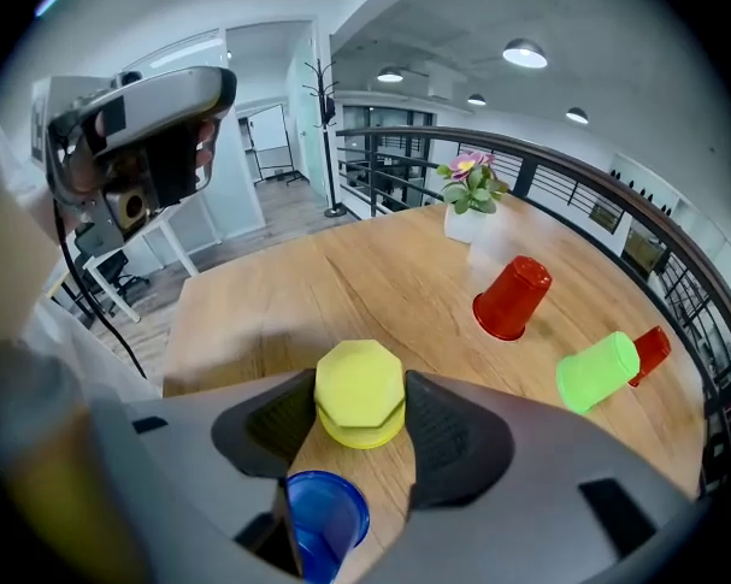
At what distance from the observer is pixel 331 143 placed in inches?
64.56

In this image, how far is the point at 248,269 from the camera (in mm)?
269

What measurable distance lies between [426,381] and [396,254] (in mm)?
228

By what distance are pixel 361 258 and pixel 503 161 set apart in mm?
6571

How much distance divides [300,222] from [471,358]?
2.314 meters

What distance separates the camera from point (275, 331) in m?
0.195

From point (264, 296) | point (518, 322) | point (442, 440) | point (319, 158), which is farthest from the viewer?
point (319, 158)

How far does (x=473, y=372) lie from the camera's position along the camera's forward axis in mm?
159

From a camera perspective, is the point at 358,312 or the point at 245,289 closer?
the point at 358,312

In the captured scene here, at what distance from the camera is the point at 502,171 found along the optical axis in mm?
4121

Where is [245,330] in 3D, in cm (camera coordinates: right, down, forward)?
(-14.4, 4.7, 19.4)

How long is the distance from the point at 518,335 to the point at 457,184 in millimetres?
228

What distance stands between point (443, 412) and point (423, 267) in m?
0.224

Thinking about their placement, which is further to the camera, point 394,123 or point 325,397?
point 394,123

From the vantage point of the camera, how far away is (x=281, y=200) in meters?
2.735

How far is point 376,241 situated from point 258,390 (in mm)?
286

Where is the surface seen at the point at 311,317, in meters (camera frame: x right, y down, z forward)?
(-0.064, 0.030, 0.209)

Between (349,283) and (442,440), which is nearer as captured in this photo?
(442,440)

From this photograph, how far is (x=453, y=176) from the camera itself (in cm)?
23.7

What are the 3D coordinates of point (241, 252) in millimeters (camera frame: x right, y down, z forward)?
(-1318, -416, 1696)

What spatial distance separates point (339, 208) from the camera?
218.0 cm

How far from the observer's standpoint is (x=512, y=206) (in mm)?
457

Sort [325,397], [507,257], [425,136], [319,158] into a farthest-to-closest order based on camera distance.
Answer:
[319,158] → [425,136] → [507,257] → [325,397]
